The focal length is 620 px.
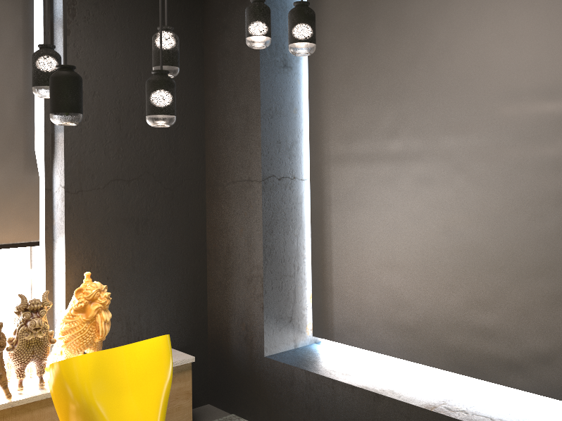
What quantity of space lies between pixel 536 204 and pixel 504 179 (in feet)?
0.73

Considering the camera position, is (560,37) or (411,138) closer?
(560,37)

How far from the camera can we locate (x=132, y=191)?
4.42 metres

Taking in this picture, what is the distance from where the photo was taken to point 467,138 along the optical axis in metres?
3.55

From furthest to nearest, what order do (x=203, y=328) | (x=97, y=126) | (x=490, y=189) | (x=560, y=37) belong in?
(x=203, y=328) → (x=97, y=126) → (x=490, y=189) → (x=560, y=37)

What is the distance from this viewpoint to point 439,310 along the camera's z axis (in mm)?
3775

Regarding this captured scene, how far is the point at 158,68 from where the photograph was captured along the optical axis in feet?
79.8

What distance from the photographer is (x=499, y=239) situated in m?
3.44

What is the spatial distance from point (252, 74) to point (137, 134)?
921mm

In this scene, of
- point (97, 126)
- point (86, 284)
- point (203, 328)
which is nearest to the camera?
point (86, 284)

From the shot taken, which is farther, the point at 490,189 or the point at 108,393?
the point at 490,189

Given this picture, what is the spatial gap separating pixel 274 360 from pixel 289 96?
1843mm

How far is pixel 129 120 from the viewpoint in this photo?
4382mm

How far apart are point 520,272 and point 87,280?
2492mm

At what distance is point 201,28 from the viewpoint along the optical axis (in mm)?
4741

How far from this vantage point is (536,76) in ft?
10.6

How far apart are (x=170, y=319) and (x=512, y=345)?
241cm

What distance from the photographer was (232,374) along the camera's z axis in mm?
4665

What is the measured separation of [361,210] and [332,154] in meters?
0.47

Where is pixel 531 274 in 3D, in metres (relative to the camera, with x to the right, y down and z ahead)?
(1.33, 0.34, 3.32)

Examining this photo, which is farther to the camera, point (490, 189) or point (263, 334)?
point (263, 334)

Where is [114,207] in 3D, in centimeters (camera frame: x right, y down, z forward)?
(-115, -2, 433)

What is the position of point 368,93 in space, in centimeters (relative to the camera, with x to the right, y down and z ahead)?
(58, -78, 409)
